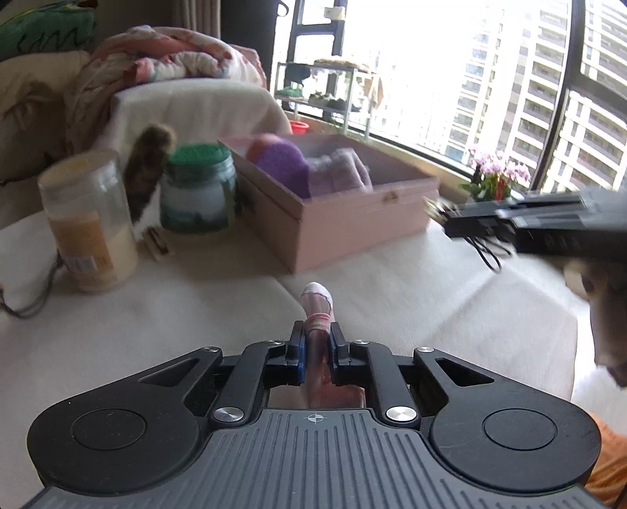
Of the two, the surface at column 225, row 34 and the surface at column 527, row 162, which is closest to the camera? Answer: The surface at column 225, row 34
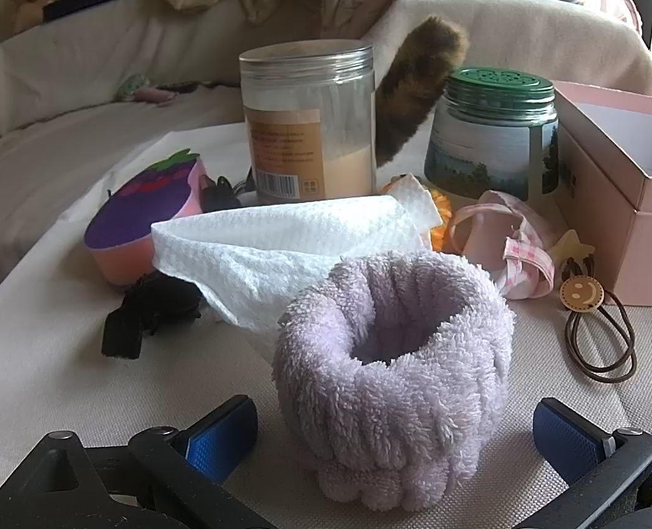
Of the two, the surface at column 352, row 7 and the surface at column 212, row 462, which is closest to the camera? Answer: The surface at column 212, row 462
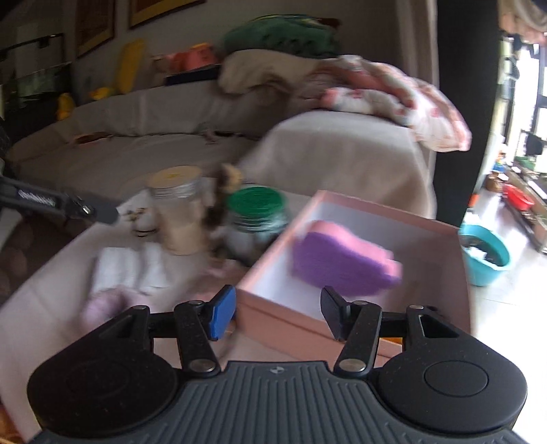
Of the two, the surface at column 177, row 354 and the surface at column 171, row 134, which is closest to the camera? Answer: The surface at column 177, row 354
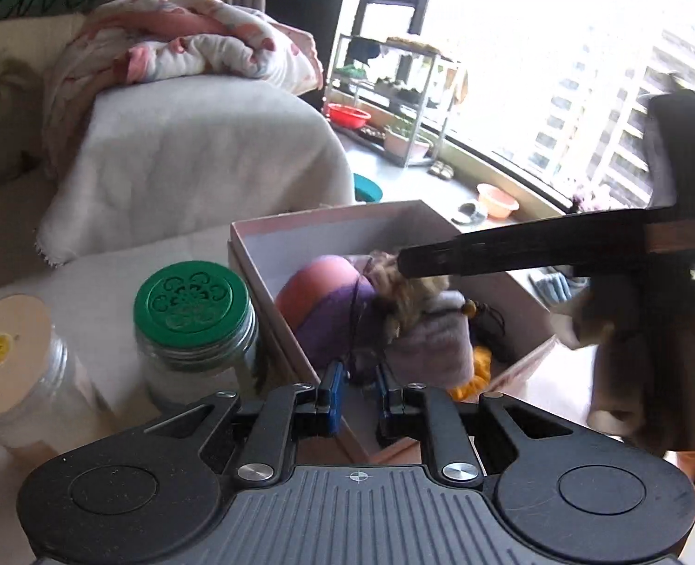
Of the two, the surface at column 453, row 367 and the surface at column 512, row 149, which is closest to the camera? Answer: The surface at column 453, row 367
